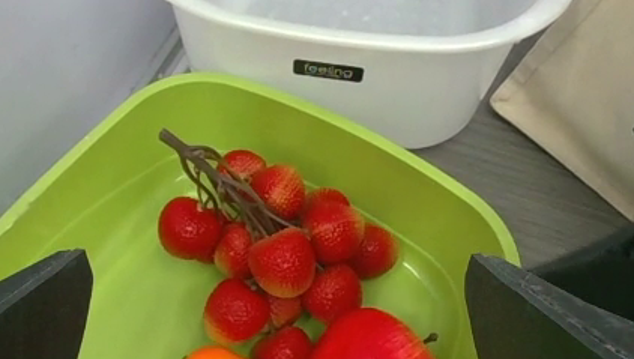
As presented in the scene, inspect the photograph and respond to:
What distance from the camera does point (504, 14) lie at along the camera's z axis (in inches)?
18.89

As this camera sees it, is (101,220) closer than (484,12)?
Yes

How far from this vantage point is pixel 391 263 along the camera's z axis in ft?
1.416

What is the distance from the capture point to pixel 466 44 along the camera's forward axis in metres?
0.376

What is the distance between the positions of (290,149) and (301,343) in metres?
0.136

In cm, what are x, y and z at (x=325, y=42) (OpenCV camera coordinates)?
(0.4, -8.1, 38.5)

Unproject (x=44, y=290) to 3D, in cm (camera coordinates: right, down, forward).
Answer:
(-5.1, 2.1, 12.0)

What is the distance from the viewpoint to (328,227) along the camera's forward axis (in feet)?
1.252

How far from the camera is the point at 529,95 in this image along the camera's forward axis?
20.17 inches

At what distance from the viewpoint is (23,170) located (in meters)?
0.460

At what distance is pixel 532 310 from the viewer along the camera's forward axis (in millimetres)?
112

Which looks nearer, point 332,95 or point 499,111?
point 332,95

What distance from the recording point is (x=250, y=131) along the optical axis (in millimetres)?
454

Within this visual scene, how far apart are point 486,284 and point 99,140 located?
0.324m

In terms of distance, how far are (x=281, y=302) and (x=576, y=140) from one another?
10.16 inches

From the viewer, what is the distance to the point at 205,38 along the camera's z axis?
0.420m

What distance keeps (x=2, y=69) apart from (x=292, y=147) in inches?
7.69

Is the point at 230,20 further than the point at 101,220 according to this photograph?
No

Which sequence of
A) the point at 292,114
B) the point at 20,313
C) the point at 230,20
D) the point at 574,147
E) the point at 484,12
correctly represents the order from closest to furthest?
the point at 20,313
the point at 230,20
the point at 292,114
the point at 574,147
the point at 484,12

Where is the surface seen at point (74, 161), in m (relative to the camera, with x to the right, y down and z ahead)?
(-0.151, -0.011, 0.396)

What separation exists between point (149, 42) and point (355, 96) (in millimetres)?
230

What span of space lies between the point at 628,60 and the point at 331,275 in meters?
0.232

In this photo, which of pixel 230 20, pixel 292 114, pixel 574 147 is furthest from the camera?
pixel 574 147
